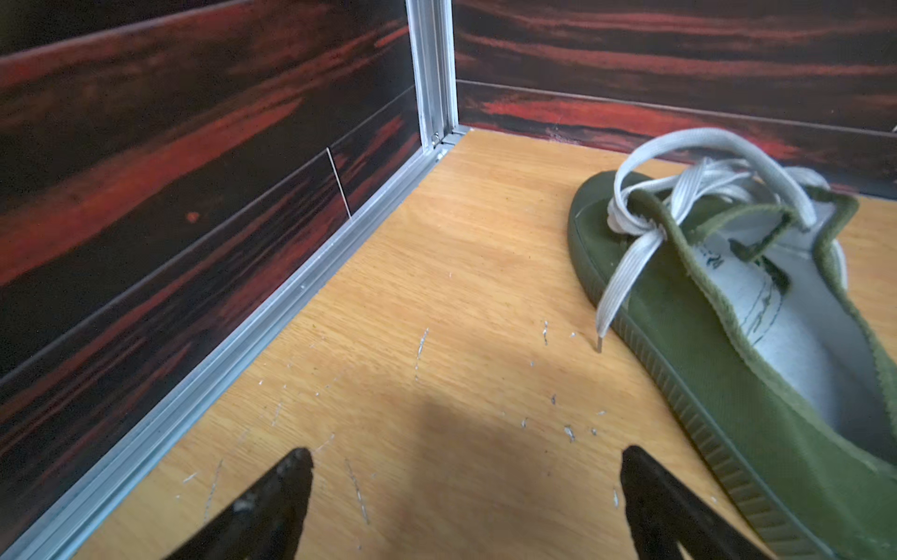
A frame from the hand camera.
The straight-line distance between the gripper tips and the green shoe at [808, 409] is 6 inches.
